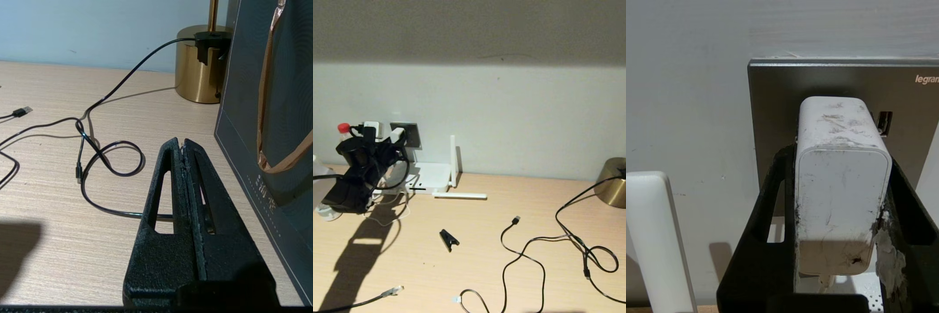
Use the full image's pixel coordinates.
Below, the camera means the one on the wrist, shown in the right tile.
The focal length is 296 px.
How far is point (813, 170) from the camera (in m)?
0.090
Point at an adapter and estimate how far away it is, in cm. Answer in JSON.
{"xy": [839, 181], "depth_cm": 9.3}
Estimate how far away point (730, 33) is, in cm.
11.8
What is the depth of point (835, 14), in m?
0.115
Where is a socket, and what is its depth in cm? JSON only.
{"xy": [851, 82], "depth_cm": 12.1}
